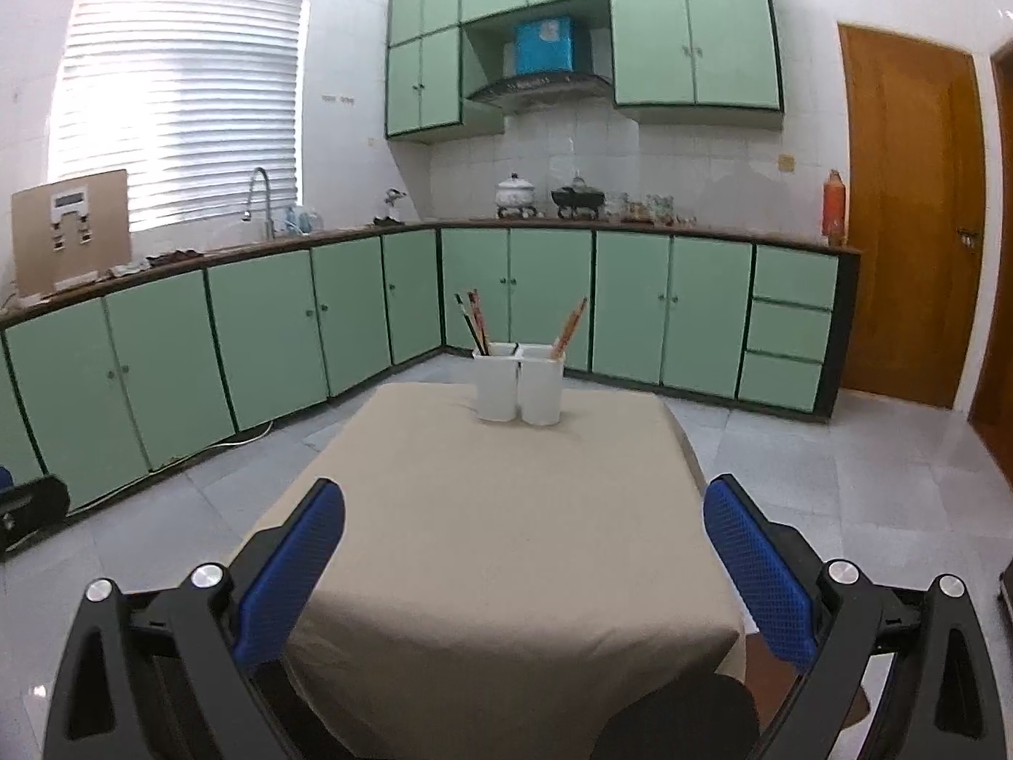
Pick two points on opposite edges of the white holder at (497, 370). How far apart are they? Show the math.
Actual span ≈ 13.9 cm
Edge pixels: (495, 343), (495, 421)
Span in the image = 421 - 343 = 78 px
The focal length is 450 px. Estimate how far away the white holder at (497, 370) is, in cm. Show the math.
Depth = focal length · actual span / span in the image = 450 · 13.9 / 78 = 80.2 cm
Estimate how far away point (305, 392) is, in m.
1.836
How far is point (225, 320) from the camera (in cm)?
146.7
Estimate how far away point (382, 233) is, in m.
2.125
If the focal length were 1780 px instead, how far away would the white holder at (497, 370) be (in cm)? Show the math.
Depth = focal length · actual span / span in the image = 1780 · 13.9 / 78 = 317.2 cm
